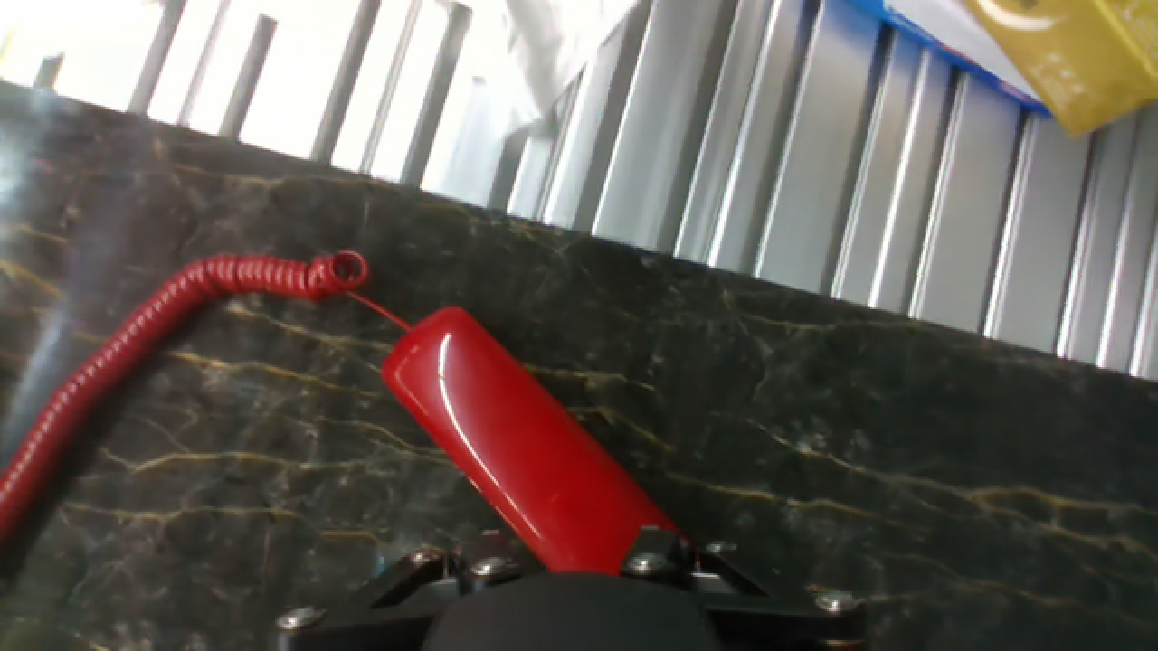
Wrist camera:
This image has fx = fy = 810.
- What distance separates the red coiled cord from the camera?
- approximately 0.318 m
